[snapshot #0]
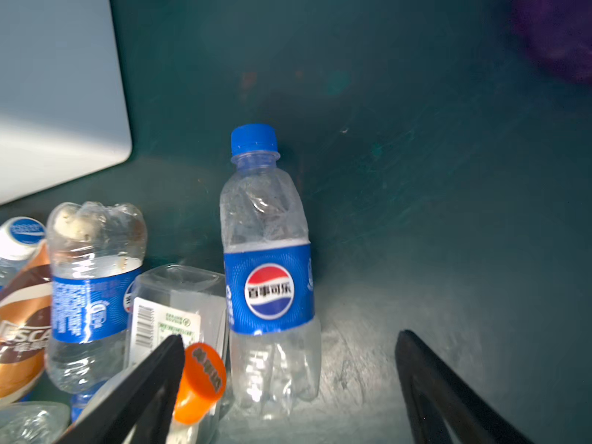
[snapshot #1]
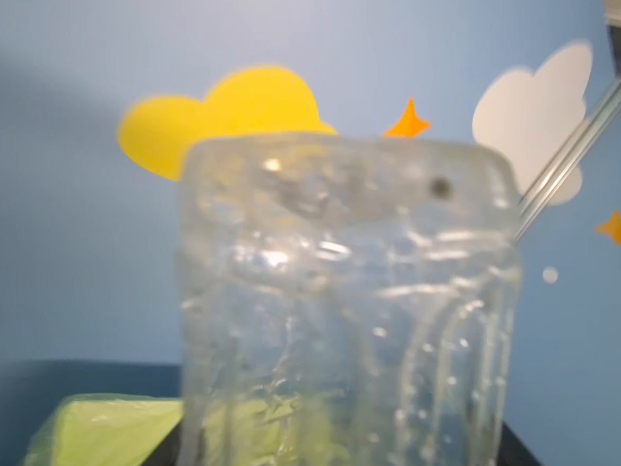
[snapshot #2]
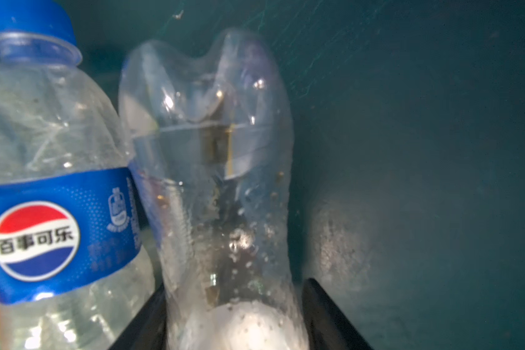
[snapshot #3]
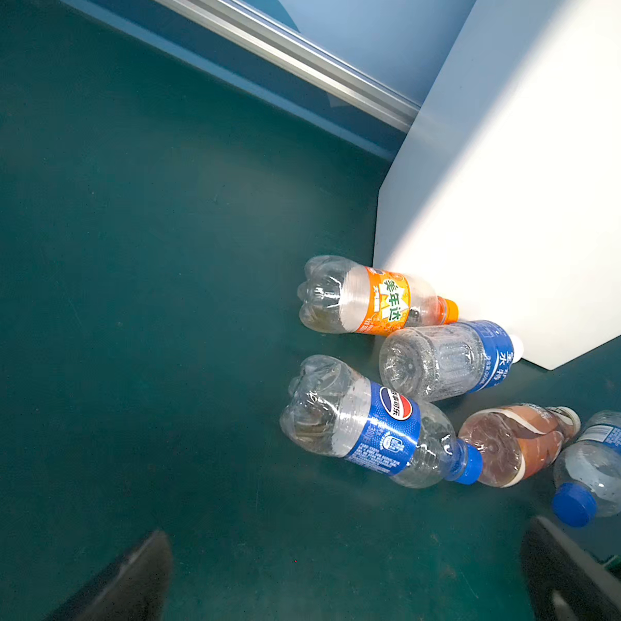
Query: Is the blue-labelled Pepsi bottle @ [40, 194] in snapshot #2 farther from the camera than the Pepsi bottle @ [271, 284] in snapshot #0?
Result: No
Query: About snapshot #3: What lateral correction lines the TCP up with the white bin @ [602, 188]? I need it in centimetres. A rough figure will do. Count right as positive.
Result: 19
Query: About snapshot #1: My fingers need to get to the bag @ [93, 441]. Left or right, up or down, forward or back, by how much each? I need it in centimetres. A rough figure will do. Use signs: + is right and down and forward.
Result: [-19, 20, 11]
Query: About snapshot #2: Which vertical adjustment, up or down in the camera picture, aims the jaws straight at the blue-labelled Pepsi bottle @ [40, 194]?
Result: up
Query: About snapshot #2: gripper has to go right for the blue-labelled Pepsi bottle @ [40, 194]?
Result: No
